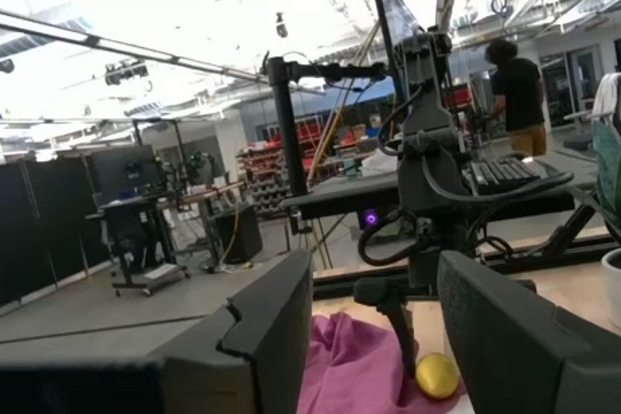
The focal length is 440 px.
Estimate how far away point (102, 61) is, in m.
4.697
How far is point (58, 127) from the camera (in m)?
4.631
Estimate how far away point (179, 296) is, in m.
3.473
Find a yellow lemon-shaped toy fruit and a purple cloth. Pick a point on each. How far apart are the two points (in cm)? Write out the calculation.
Yellow lemon-shaped toy fruit: pixel (436, 368), depth: about 41.9 cm
Purple cloth: pixel (362, 394), depth: about 44.5 cm
Gap in the image plane: about 7.9 cm
Depth gap = 44.5 - 41.9 = 2.6 cm
Distance = sqrt(gap in the image plane^2 + depth gap^2) = sqrt(7.9^2 + 2.6^2) = 8.3 cm
